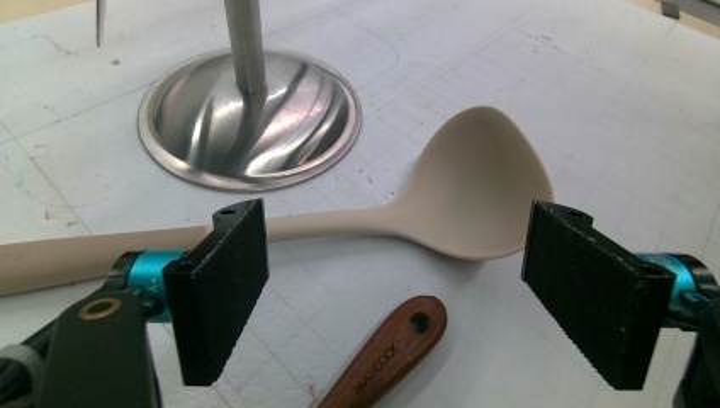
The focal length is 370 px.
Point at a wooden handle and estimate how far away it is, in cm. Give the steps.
Location: (408, 334)
Endpoints: (367, 343), (404, 375)
Apparent size = √((404 - 367)² + (375 - 343)²) = 49 px
True size ≈ 2.0 cm
Distance = focal length · true size / apparent size = 370 · 2.0 / 49 = 15.1 cm
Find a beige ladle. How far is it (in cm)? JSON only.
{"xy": [459, 213], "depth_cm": 20.9}
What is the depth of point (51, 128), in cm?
22.6
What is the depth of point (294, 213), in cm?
21.0
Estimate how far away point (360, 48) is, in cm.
31.9
